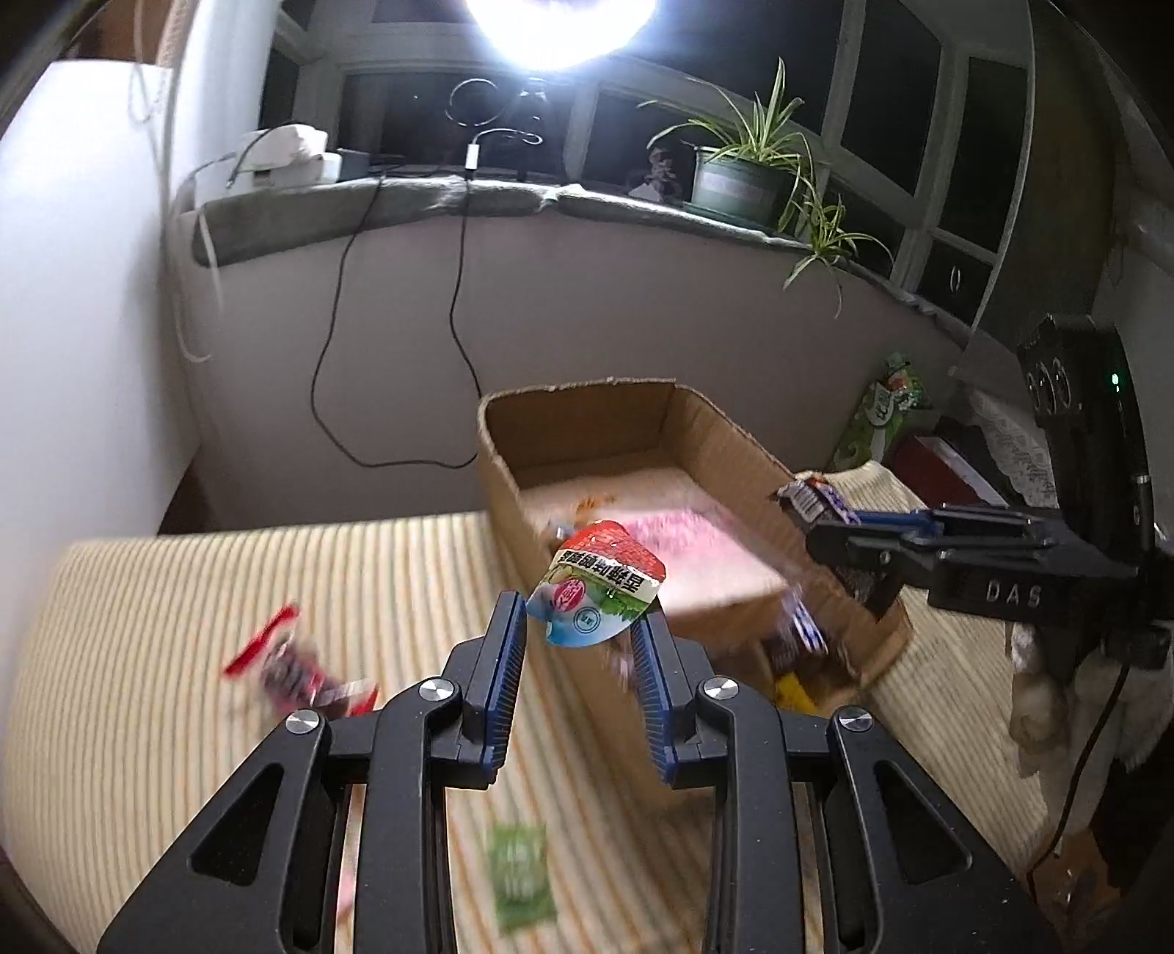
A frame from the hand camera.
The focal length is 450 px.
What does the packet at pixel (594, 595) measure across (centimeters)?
3.8 centimeters
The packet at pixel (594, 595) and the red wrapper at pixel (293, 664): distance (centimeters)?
14.4 centimeters
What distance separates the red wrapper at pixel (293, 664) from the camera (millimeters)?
157 millimeters
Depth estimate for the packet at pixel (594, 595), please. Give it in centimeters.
11.5 centimeters
